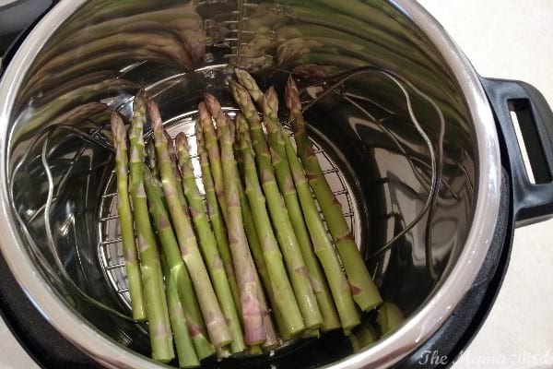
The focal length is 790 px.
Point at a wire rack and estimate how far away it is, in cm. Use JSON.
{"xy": [188, 126], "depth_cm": 55.6}
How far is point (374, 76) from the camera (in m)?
0.49
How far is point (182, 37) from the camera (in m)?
0.51
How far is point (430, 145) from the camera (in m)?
0.47
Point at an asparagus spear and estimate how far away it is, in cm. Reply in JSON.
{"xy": [147, 244], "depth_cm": 46.2}
